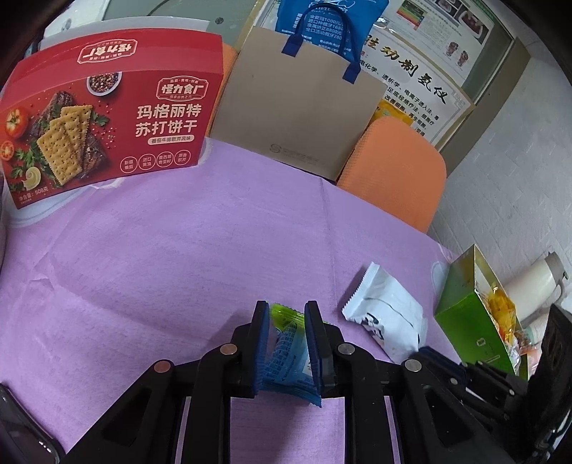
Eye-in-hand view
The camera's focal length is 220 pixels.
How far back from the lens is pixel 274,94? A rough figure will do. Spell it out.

nineteen inches

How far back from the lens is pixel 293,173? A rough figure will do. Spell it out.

eleven inches

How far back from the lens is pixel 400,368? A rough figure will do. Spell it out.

three inches

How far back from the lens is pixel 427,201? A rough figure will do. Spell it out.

twenty-three inches

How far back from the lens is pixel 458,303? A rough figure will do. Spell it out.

eight inches

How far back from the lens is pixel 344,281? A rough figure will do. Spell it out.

eight inches

